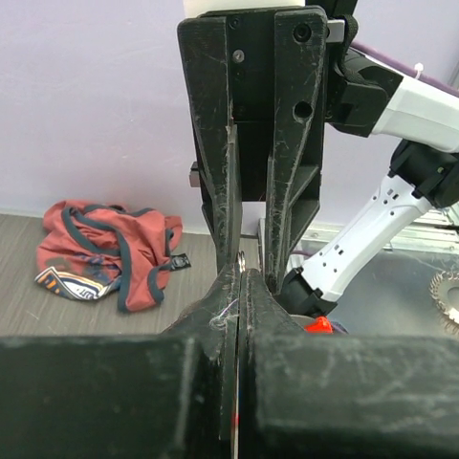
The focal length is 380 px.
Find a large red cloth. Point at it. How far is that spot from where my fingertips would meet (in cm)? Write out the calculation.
Where the fingertips would meet: pixel (237, 273), depth ~ 14.9 cm
Large red cloth: pixel (99, 249), depth ~ 68.3 cm
Forward = object depth - fingertip depth = 68.3 - 14.9 = 53.4 cm
Right of the fingertips ~ -25.9 cm
Down from the fingertips ~ 1.6 cm
Distance = sqrt(forward**2 + right**2 + down**2) = sqrt(53.4**2 + (-25.9)**2 + 1.6**2) = 59.4 cm
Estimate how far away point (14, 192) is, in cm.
80.8
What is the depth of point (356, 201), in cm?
85.3
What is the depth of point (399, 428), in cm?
3.0
